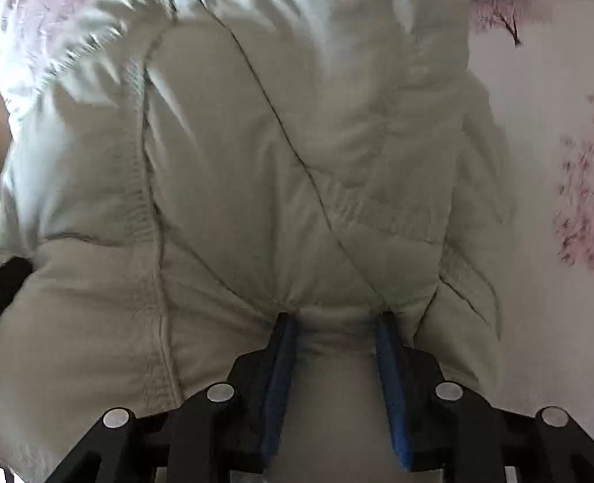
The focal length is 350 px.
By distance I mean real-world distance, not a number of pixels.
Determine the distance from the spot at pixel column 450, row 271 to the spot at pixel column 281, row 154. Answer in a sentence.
The actual distance between the spot at pixel column 450, row 271 and the spot at pixel column 281, row 154 is close to 6.7 cm.
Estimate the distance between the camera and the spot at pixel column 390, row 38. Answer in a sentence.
The spot at pixel column 390, row 38 appears at a camera distance of 9.5 cm.
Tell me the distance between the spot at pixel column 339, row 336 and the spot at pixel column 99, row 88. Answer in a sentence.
The distance separating the spot at pixel column 339, row 336 and the spot at pixel column 99, row 88 is roughly 13.5 cm.
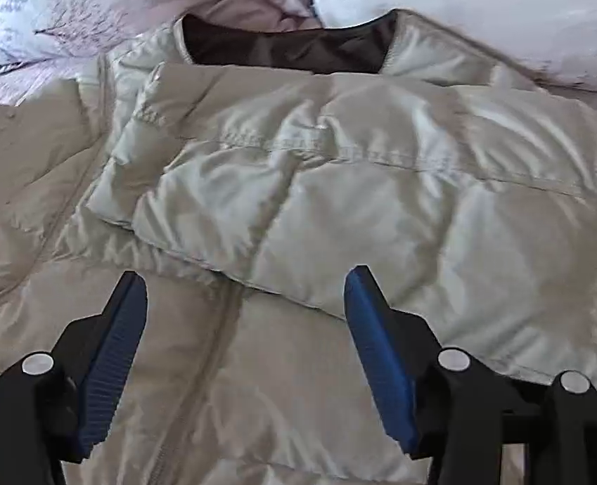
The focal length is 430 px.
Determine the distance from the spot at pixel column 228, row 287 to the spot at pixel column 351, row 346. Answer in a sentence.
The actual distance between the spot at pixel column 228, row 287 and the spot at pixel column 351, row 346 is close to 8.6 cm.
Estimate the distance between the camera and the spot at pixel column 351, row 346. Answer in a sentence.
The spot at pixel column 351, row 346 appears at a camera distance of 21.8 cm.
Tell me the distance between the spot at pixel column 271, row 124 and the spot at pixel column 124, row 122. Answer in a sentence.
The distance separating the spot at pixel column 271, row 124 and the spot at pixel column 124, row 122 is roughly 15.3 cm.
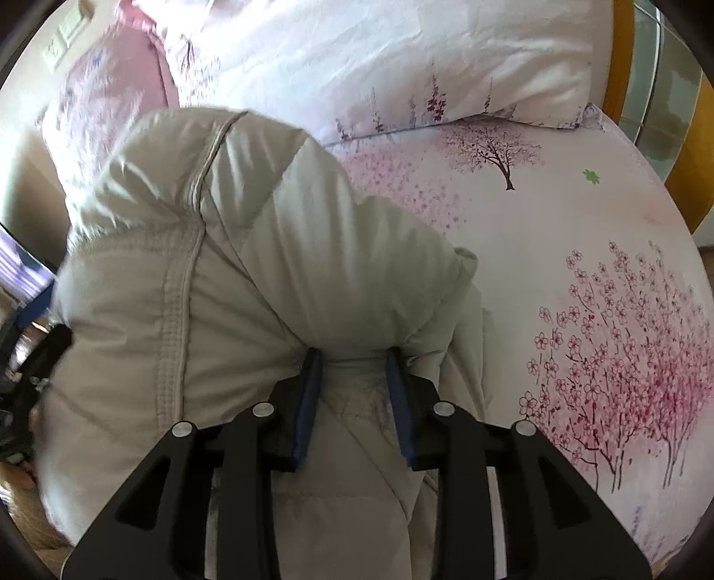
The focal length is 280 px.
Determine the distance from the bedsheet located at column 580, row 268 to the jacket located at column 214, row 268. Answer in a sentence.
The actual distance between the bedsheet located at column 580, row 268 and the jacket located at column 214, row 268 is close to 24.0 cm.
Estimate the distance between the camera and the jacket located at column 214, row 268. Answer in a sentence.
The jacket located at column 214, row 268 appears at a camera distance of 11.1 cm.
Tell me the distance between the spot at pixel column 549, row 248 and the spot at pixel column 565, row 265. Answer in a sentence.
The distance separating the spot at pixel column 549, row 248 and the spot at pixel column 565, row 265 is roughly 2.0 cm.
